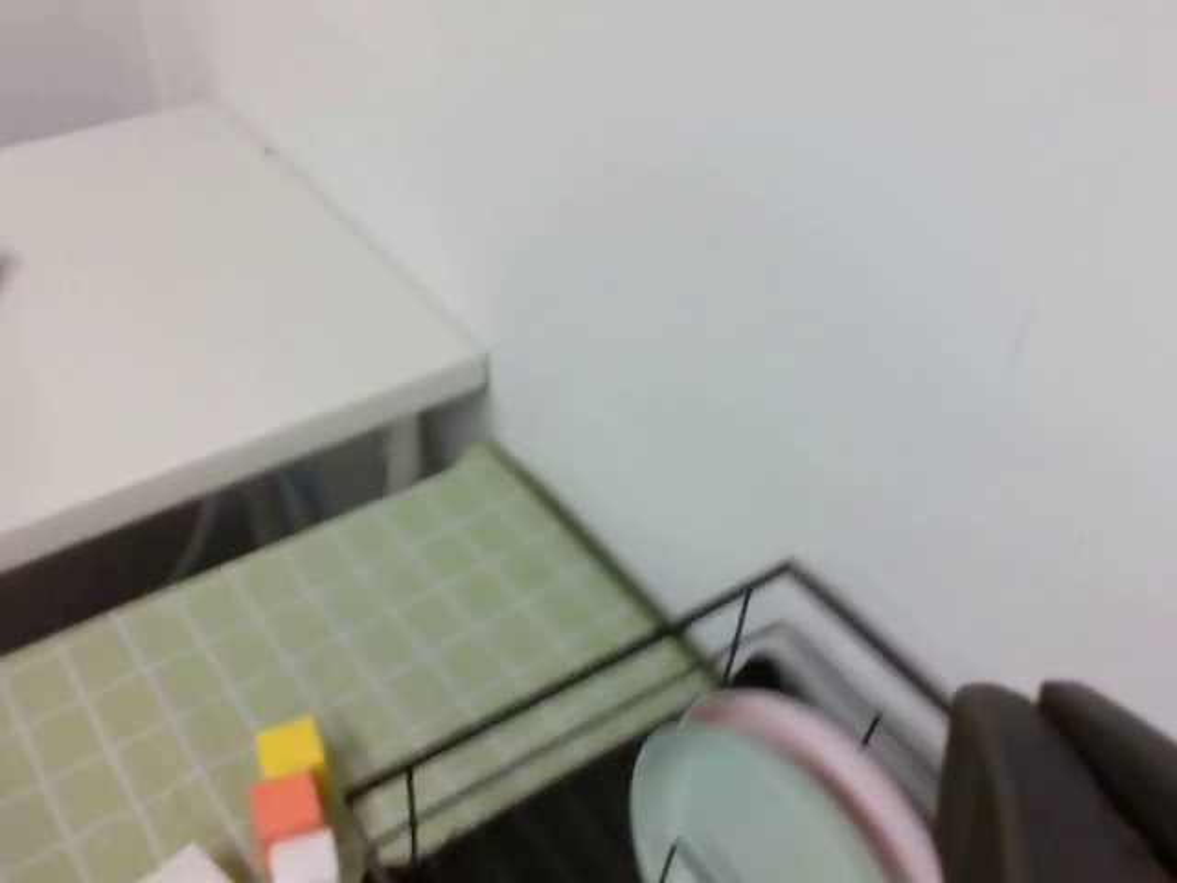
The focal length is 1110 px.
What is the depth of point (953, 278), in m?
0.50
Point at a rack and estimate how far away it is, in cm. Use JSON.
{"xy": [468, 854], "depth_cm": 63.7}
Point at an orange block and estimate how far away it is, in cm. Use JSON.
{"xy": [287, 810], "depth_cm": 62.5}
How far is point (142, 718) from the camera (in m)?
0.71
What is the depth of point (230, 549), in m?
0.96
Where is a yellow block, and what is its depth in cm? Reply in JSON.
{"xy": [291, 745], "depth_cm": 65.5}
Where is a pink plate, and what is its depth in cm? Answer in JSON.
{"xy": [769, 718], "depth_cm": 53.9}
